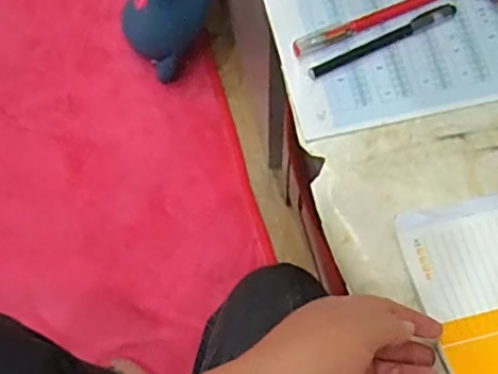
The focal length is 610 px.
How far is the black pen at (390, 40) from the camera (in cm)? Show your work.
Edges: (310, 73), (456, 6)
Real span across the view: about 13.5 cm
Span in pixels = sqrt((456 - 310)^2 + (73 - 6)^2) = 161 px
Distance = focal length * real span / span in pixels = 610 * 13.5 / 161 = 51.1 cm
